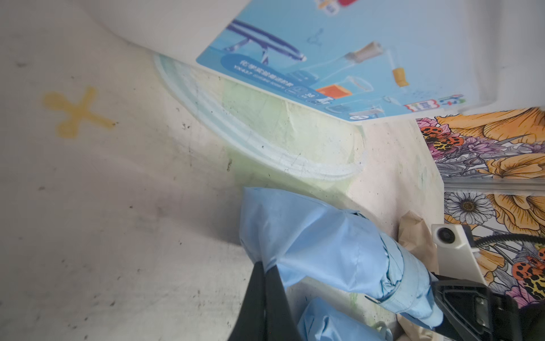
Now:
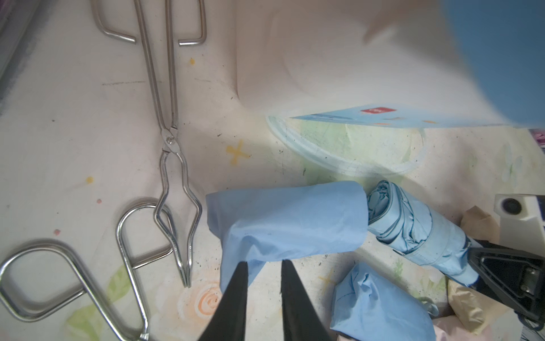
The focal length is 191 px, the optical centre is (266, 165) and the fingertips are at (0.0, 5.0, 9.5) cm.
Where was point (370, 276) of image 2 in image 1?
[331, 320]
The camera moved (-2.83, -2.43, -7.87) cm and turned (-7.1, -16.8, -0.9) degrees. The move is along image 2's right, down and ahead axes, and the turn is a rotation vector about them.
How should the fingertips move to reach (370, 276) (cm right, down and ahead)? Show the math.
In image 1: (331, 320)
Lens distortion: small
Without the rotation = (331, 320) rotated by (7.1, 16.8, 0.9) degrees = (390, 305)
Parallax in y = 305 - 276 = 29 px
Pixels from centre = 305 - 165 = 140 px
Depth = (focal length * move down - pixels from centre * move ahead) / parallax = (191 * (-2.43) - 140 * (-7.87)) / 29 = (-464.13 - (-1101.8)) / 29 = 637.67 / 29 = 22.0 cm
Right of the camera ≈ 12.1 cm
Down from the camera ≈ 12.1 cm
Offset = (right, down, depth) - fingertips = (12.1, 12.1, 22.0) - (0.0, 5.0, 9.5) = (12.1, 7.1, 12.5) cm
Is that point where the fingertips would close? no
